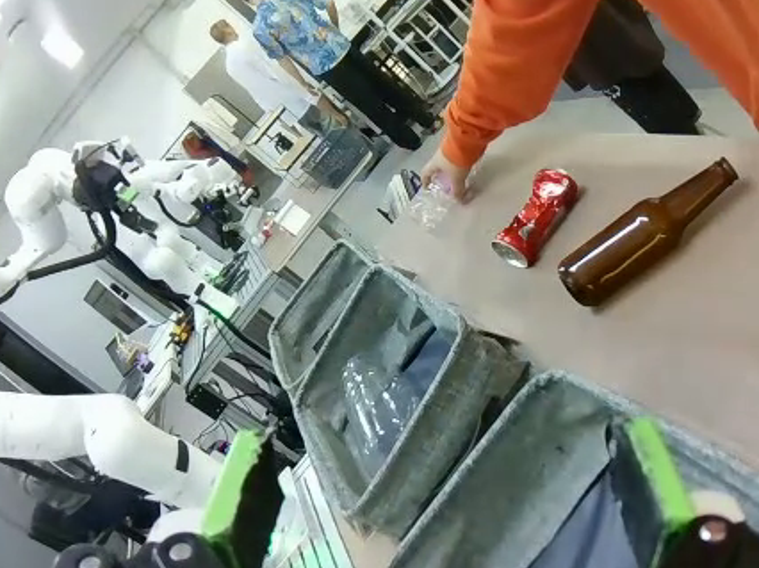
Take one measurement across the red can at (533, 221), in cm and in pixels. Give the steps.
Physical span ≈ 12.7 cm
Opposite edges: (508, 260), (566, 173)
Span in the image = √((566 − 508)² + (260 − 173)²) = 105 px
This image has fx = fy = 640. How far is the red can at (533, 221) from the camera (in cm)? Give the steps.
Depth = focal length × physical span / span in the image = 640 × 12.7 / 105 = 77.4 cm
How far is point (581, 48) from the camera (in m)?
1.541
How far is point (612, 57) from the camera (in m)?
1.544
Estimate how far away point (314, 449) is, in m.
0.707
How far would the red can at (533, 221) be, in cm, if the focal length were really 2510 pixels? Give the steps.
Depth = focal length × physical span / span in the image = 2510 × 12.7 / 105 = 303.6 cm
